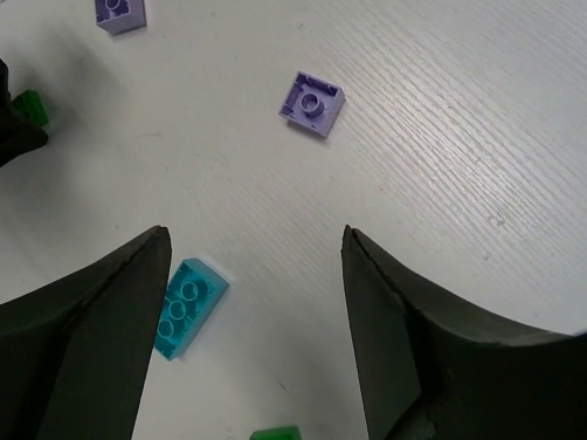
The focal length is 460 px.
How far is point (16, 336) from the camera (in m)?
0.063
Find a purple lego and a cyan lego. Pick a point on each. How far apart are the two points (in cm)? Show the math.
Purple lego: pixel (312, 104), depth ≈ 31.1 cm
Cyan lego: pixel (195, 290), depth ≈ 32.3 cm
Difference in the image plane ≈ 15.2 cm
Depth difference = 32.3 - 31.1 = 1.2 cm
Straight-line distance = sqrt(difference in the image plane^2 + depth difference^2) = sqrt(15.2^2 + 1.2^2) = 15.2 cm
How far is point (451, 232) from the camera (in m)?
0.288
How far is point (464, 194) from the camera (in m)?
0.287
